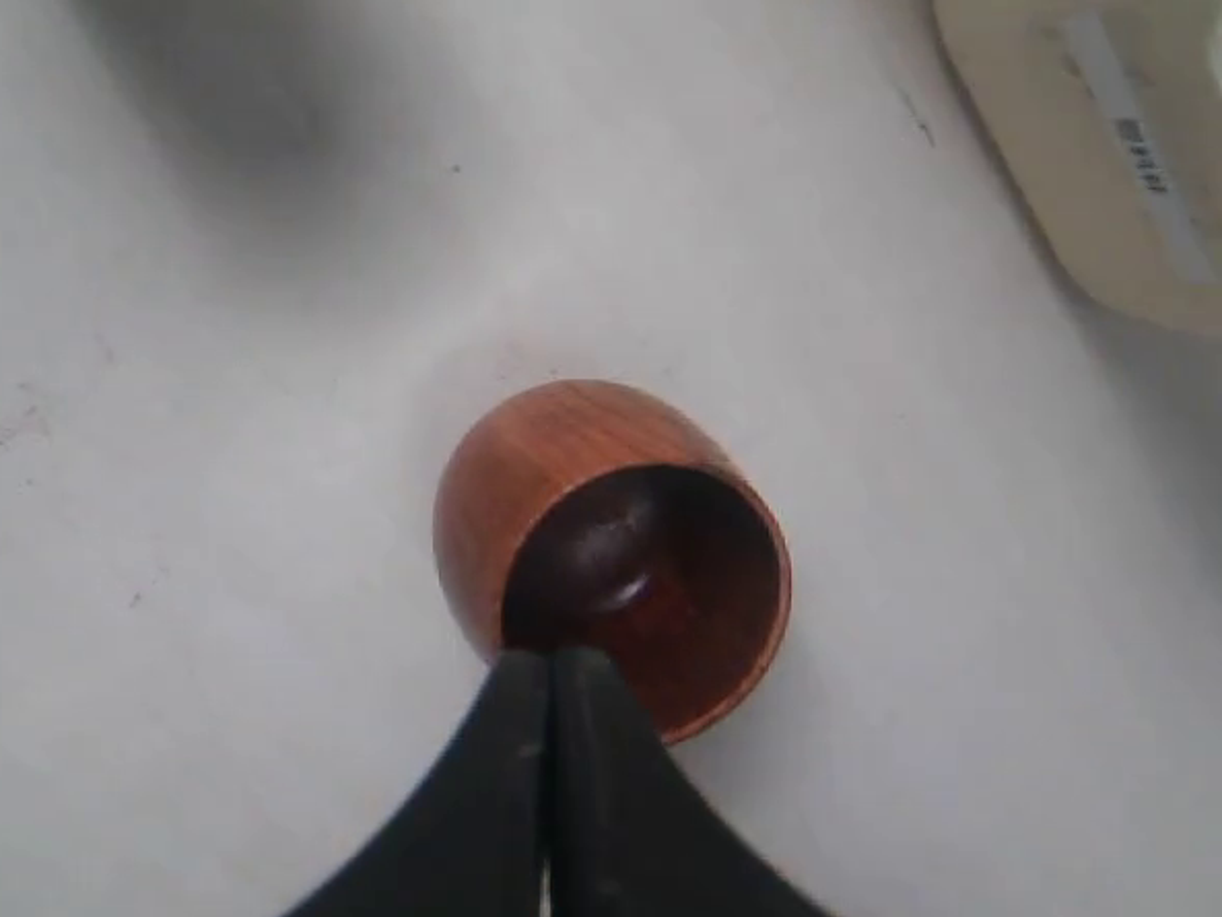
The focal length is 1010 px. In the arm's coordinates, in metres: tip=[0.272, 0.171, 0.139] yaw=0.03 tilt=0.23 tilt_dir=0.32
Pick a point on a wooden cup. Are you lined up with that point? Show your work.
Wooden cup: pixel (615, 545)
Where the gripper would land: (419, 408)
Gap right in the image ≈ 0.050 m
Gap up in the image ≈ -0.036 m
Image right, in the arm's axes = (cos(yaw), sin(yaw)) = (cos(0.03), sin(0.03)) = (1.000, 0.030)
Image up, in the arm's axes = (-sin(yaw), cos(yaw)) = (-0.030, 1.000)
Move = gap right × image right + gap up × image up = 0.050 × (1.000, 0.030) + (-0.036) × (-0.030, 1.000) = (0.051, -0.034) m
New position = tip + move = (0.272, 0.171) + (0.051, -0.034) = (0.323, 0.137) m
Distance to move = √(0.051² + (-0.034)²) = 0.061 m
Lined up (within 0.02 m)? 0.061 ≥ 0.02, so no
